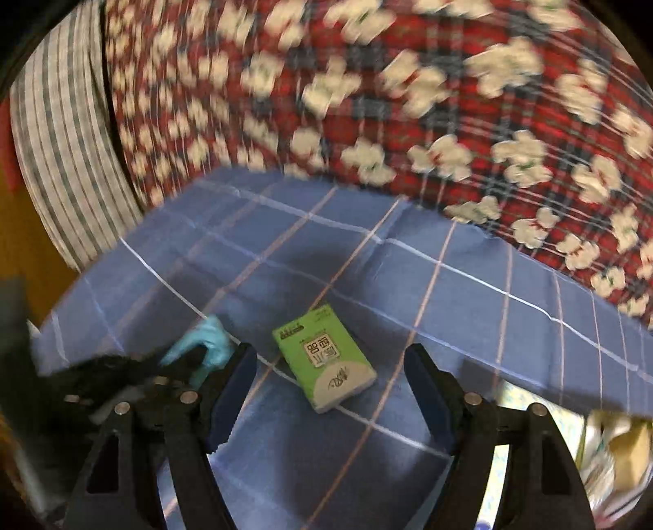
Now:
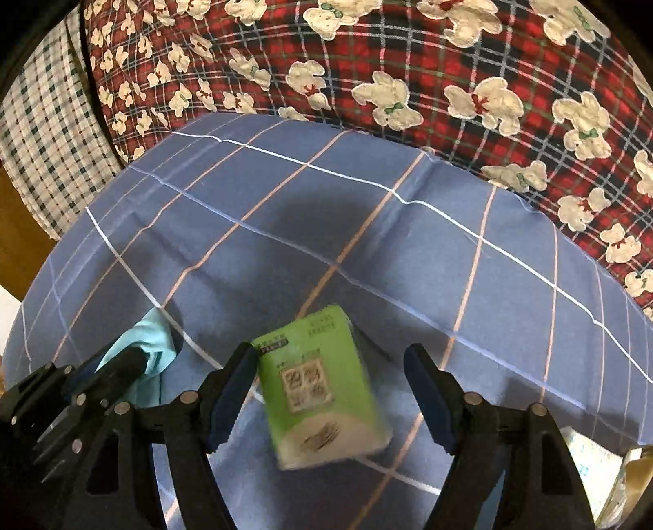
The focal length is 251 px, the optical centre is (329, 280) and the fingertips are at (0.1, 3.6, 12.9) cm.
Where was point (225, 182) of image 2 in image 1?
[244, 226]
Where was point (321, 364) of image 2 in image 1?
[329, 337]
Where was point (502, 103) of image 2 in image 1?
[453, 155]
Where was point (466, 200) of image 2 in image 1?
[429, 235]
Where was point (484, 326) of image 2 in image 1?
[441, 324]
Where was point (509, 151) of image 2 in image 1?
[464, 192]
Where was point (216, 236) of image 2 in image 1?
[241, 266]
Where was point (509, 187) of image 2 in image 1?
[470, 221]
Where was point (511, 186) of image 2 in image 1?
[471, 220]
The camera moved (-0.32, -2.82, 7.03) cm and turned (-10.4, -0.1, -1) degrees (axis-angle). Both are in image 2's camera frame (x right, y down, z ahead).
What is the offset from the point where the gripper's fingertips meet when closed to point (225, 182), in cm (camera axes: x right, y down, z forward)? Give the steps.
Match in image 1: (244, 226)
Lens distortion: too large to triangulate
Depth ~ 21.5 cm
Right of the camera ~ -10.1 cm
Down from the camera ~ -9.6 cm
Offset = (right, down, depth) - fingertips = (-10.1, -9.6, 21.5) - (0.1, 3.6, 12.9) = (-10.2, -13.2, 8.6) cm
If I closed now, would that point be between the fingertips? no
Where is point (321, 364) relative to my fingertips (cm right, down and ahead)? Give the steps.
Match in image 1: (329, 337)
Lens distortion: small
Corrected for the turn = (329, 337) rotated by (10.4, 0.1, 1) degrees = (329, 290)
Disparity in y = 290 - 364 = -74 px
Pixels from centre = 290 - 280 = 10 px
Depth = (focal length * move down - pixels from centre * move ahead) / disparity = (251 * (-2.82) - 10 * 7.03) / (-74) = (-707.82 - 70.3) / (-74) = -778.12 / (-74) = 10.5 cm
Right of the camera ~ -0.3 cm
Down from the camera ~ 3.7 cm
Offset = (right, down, depth) - fingertips = (-0.3, 3.7, 10.5) - (0.1, 3.6, 12.9) = (-0.4, 0.1, -2.4) cm
If I closed now, would that point be between the fingertips? yes
